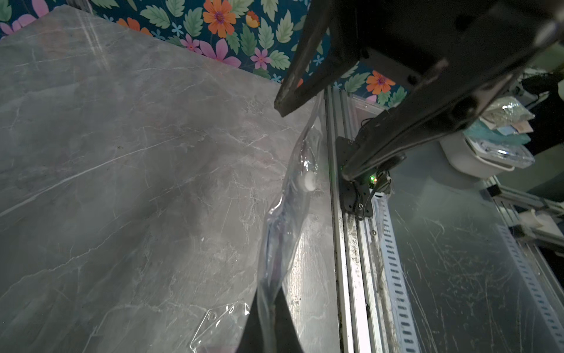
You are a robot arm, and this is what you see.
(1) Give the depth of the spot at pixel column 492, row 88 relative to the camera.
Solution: 8.4 cm
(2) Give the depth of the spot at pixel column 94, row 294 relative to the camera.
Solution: 24.1 cm
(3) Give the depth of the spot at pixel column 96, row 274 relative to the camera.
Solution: 25.2 cm
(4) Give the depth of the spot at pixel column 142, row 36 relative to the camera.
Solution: 51.3 cm
